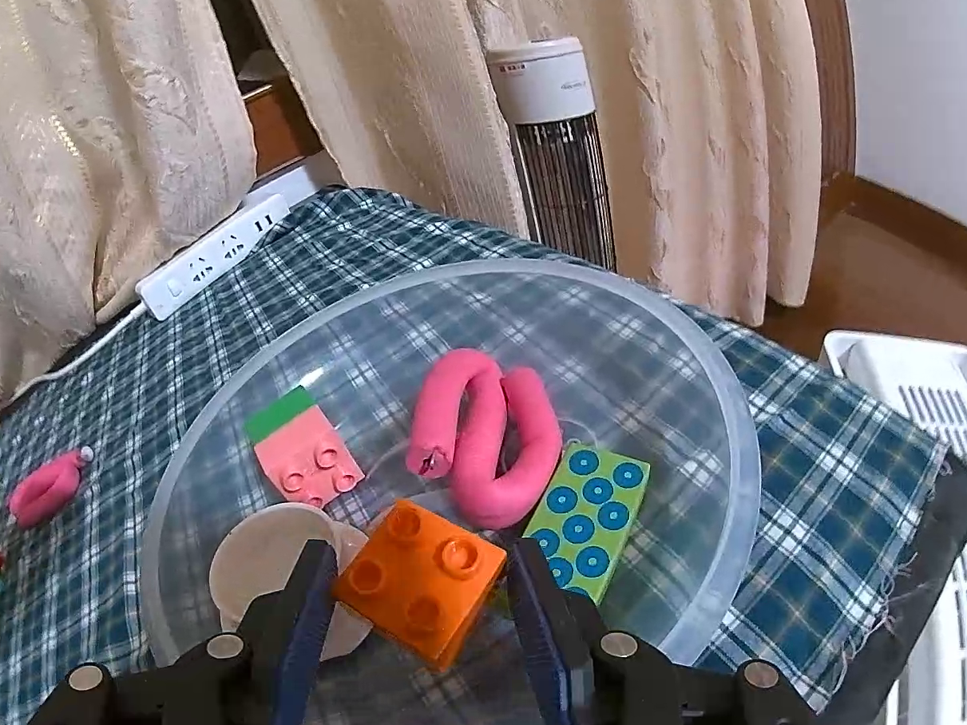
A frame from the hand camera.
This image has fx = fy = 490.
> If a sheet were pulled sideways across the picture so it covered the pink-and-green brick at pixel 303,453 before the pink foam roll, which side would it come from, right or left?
left
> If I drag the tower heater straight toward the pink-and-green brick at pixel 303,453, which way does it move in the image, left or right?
left
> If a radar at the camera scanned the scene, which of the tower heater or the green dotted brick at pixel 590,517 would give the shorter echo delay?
the green dotted brick
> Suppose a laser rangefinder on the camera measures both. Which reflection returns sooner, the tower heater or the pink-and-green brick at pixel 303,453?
the pink-and-green brick
